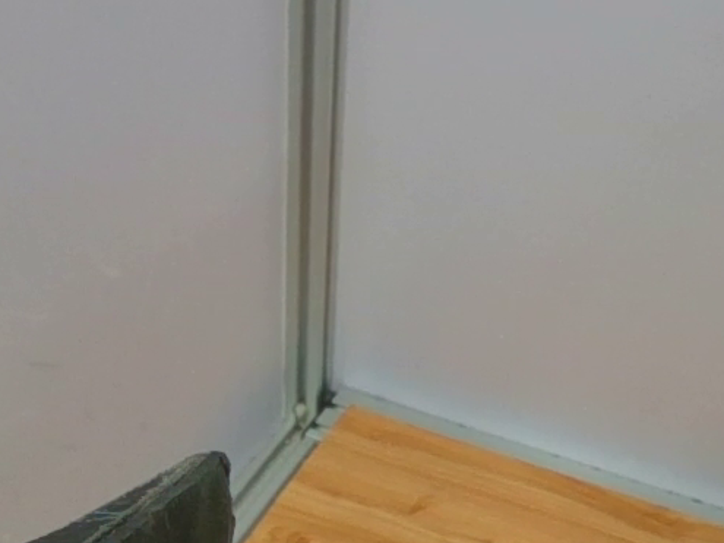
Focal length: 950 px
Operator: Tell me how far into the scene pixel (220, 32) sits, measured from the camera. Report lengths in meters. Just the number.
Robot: 0.60
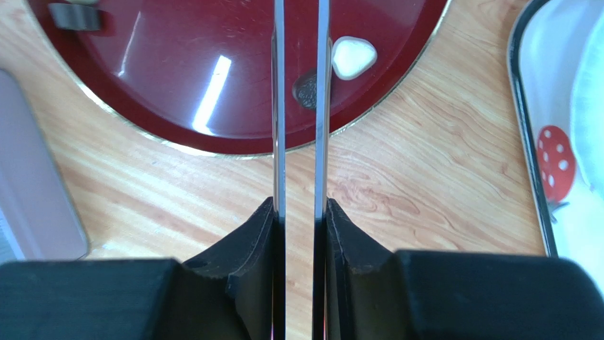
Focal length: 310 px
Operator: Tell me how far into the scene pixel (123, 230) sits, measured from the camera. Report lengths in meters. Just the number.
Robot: 0.28
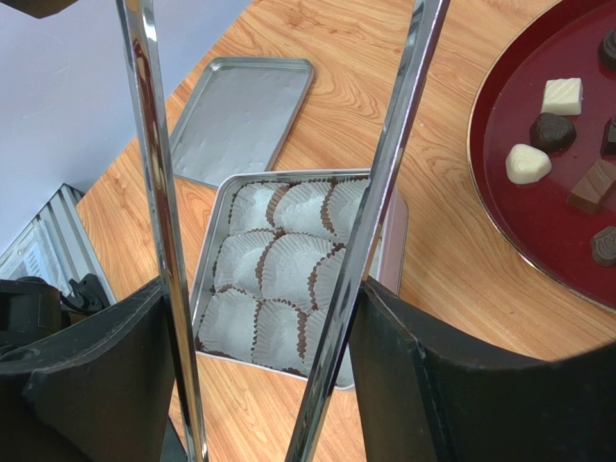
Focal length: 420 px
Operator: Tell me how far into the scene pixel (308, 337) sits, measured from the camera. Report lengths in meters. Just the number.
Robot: 0.35
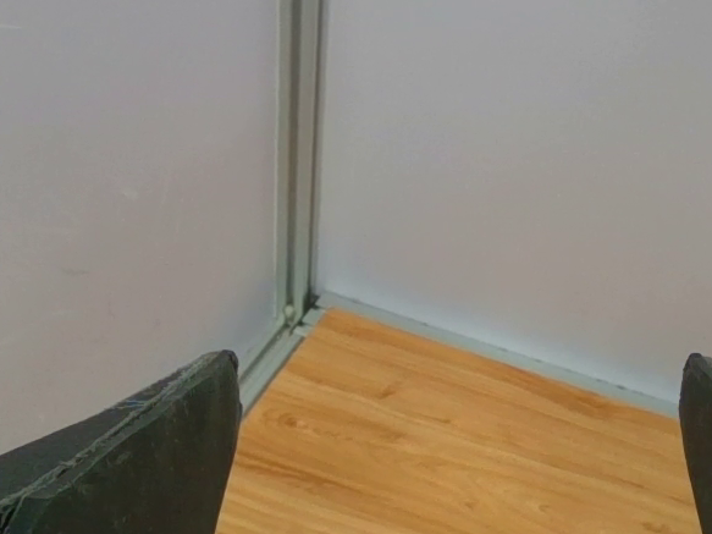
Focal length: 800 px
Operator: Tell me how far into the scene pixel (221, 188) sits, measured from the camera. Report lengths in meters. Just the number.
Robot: 0.66
